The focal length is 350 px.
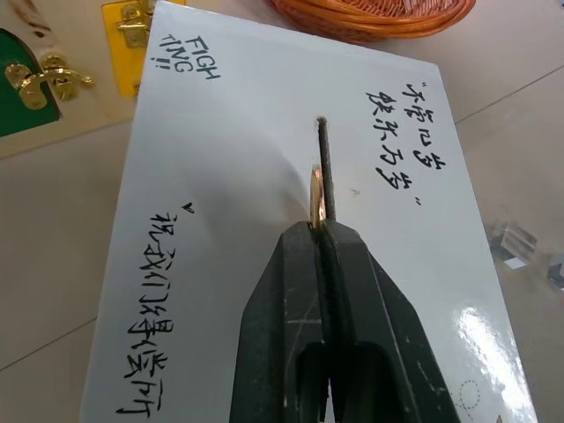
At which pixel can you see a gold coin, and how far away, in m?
(315,196), 0.102 m

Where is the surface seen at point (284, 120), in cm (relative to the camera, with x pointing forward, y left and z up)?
(11.8, -0.1, 3.1)

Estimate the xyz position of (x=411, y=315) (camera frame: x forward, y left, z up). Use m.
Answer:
(0.064, -0.024, -0.019)

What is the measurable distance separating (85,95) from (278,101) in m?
0.136

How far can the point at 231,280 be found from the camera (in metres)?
0.087

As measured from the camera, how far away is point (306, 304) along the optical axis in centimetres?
6.3

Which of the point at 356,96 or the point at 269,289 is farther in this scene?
the point at 356,96

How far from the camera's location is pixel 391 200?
0.116m

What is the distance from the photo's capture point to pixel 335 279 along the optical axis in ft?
0.230

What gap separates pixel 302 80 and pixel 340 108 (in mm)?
18

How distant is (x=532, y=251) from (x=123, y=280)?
0.328 m

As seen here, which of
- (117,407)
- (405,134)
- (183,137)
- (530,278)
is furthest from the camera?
(530,278)

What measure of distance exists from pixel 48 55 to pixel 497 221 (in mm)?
333

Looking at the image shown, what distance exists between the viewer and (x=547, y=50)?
441mm

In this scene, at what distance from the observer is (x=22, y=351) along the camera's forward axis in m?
0.172

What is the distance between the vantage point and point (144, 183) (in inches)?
3.72

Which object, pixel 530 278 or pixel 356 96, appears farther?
pixel 530 278

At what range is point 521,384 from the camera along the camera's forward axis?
0.103m
